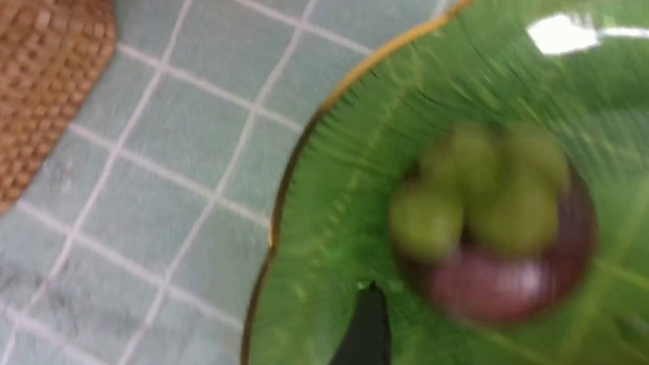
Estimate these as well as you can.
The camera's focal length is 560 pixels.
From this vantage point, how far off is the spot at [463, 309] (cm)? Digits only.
15.3
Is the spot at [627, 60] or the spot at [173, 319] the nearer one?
spot at [627, 60]
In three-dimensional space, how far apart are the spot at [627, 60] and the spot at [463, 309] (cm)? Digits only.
10.5
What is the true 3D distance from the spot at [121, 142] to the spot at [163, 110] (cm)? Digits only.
2.3
